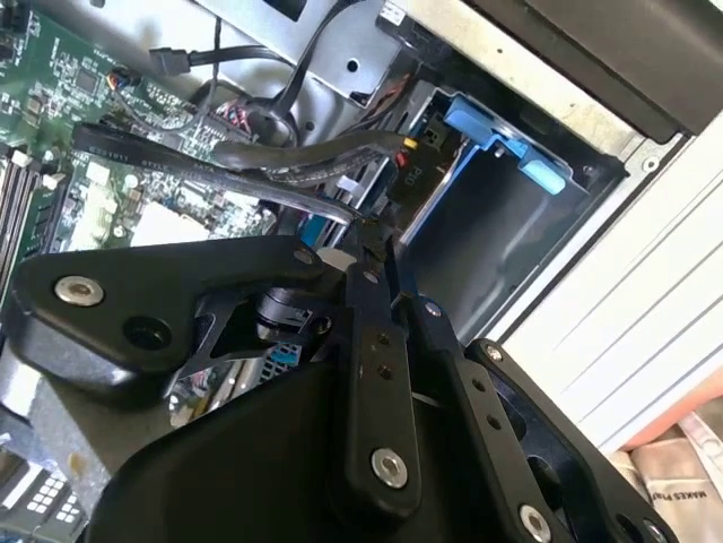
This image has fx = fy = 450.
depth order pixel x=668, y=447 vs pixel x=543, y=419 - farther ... pixel x=668, y=447
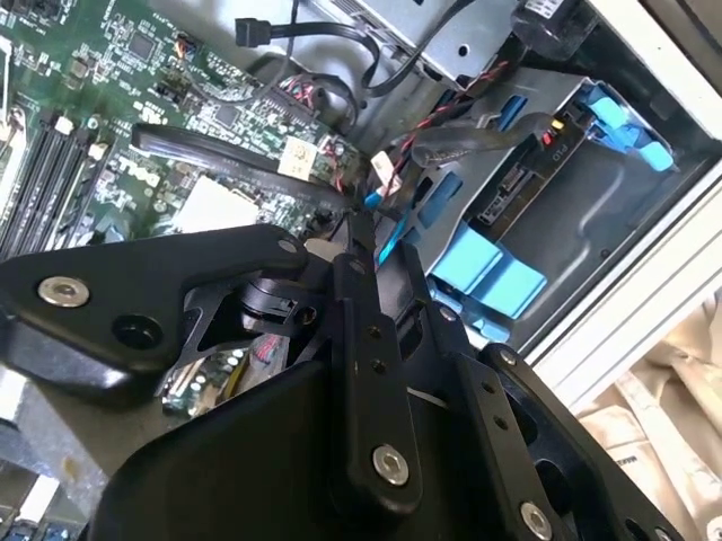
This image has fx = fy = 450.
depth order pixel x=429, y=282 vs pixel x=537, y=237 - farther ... pixel x=537, y=237
